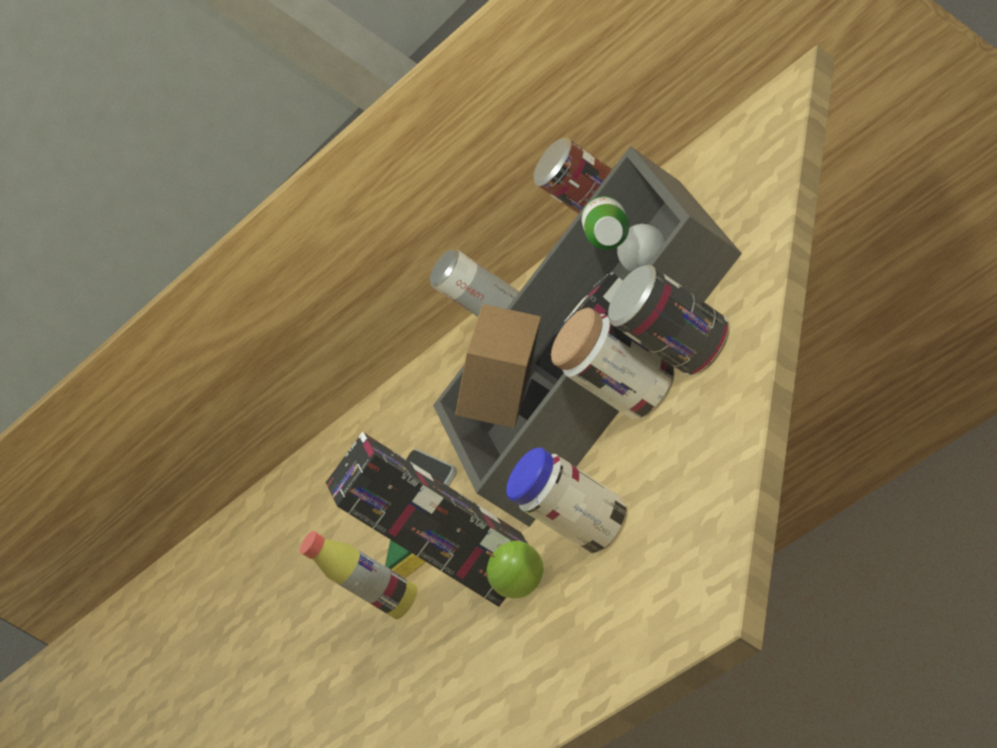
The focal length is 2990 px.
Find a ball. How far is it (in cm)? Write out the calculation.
Position in the image: (640, 246)
Opposite edges: (623, 265), (653, 226)
Apparent size = sqrt((653 - 623)^2 + (265 - 226)^2) = 49 px
Actual size: about 5.4 cm
Depth = focal length * actual size / apparent size = 2990 * 5.4 / 49 = 329.5 cm
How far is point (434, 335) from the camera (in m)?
4.059
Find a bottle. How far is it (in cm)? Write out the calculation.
Position in the image: (360, 574)
Opposite edges: (304, 540), (410, 605)
Apparent size = sqrt((410 - 304)^2 + (605 - 540)^2) = 124 px
Actual size: about 14.5 cm
Depth = focal length * actual size / apparent size = 2990 * 14.5 / 124 = 349.6 cm
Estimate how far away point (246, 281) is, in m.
4.039
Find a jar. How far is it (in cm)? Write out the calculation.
Position in the image: (611, 364)
Opposite edges: (562, 327), (661, 402)
Apparent size = sqrt((661 - 562)^2 + (402 - 327)^2) = 124 px
Actual size: about 13.2 cm
Depth = focal length * actual size / apparent size = 2990 * 13.2 / 124 = 318.3 cm
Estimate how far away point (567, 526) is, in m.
3.070
